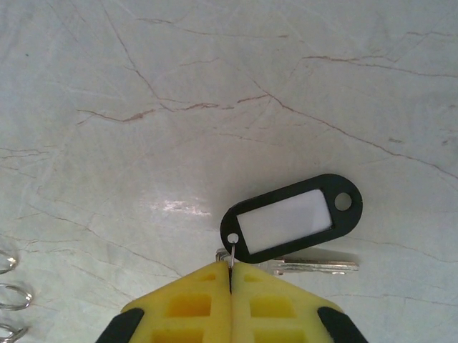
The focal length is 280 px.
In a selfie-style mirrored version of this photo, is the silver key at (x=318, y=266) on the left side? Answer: yes
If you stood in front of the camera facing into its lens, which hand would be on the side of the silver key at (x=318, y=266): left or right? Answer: left
